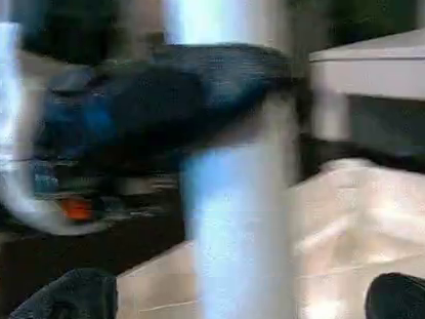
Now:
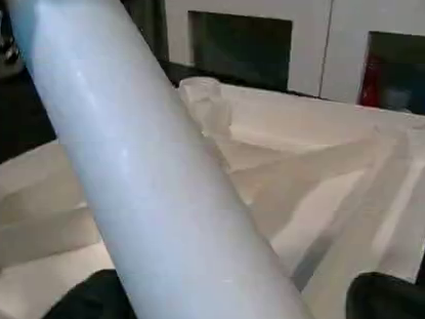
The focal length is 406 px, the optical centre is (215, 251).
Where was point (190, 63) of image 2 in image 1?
[341, 140]
